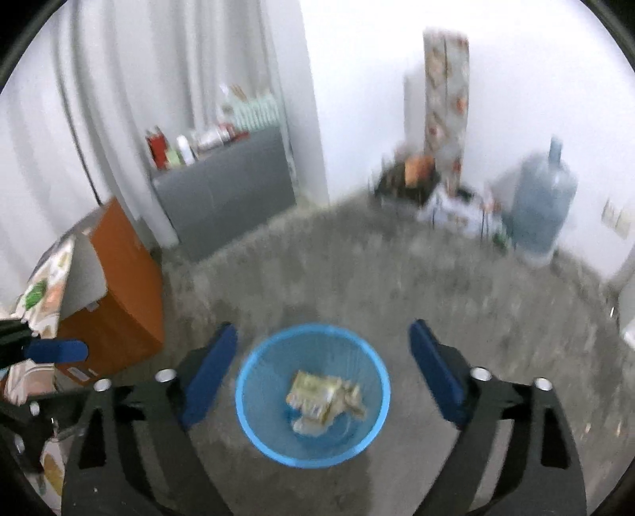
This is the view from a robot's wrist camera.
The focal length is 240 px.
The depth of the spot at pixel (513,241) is 78.4 cm.
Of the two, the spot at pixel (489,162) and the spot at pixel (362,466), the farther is the spot at pixel (489,162).
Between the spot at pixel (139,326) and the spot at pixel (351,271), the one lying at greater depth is the spot at pixel (351,271).
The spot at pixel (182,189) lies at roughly 74.4 cm from the camera.
